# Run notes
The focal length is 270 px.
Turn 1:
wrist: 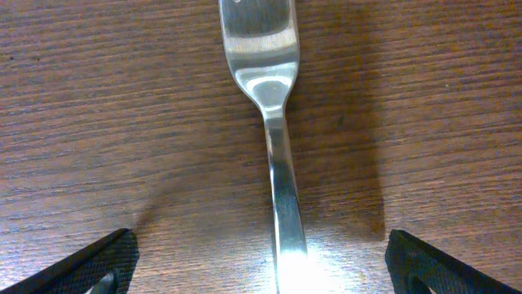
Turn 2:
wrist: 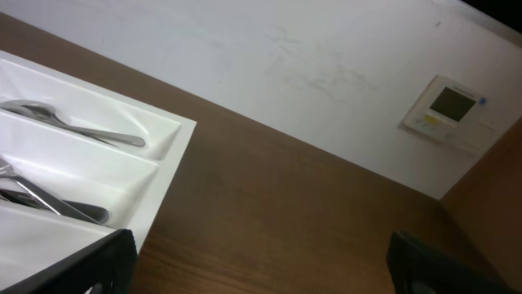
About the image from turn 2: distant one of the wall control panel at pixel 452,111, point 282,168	the wall control panel at pixel 452,111
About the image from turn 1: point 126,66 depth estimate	93 millimetres
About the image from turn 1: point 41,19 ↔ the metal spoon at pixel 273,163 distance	94 millimetres
